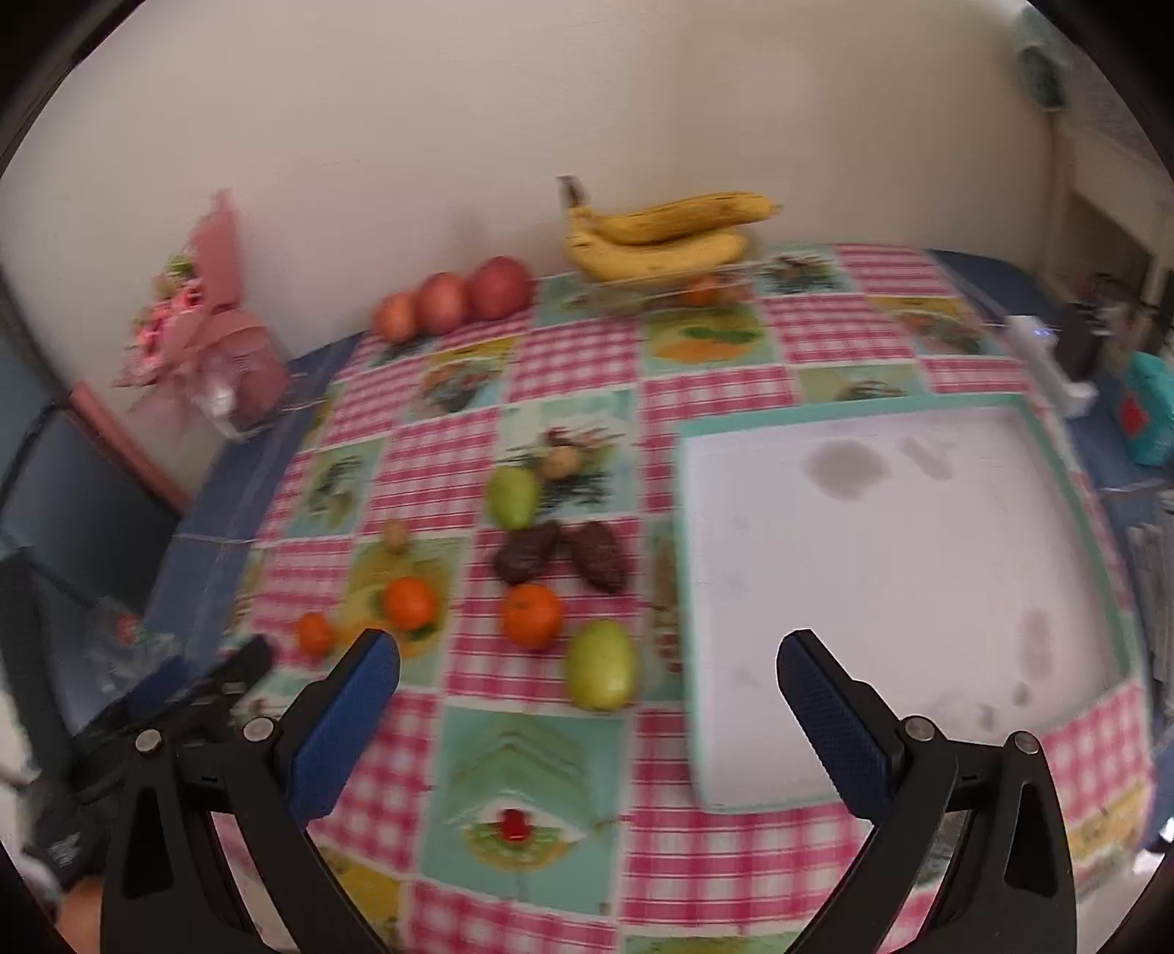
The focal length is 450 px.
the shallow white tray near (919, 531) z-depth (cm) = 22.6
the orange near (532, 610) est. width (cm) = 3.5
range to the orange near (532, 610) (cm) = 24.3
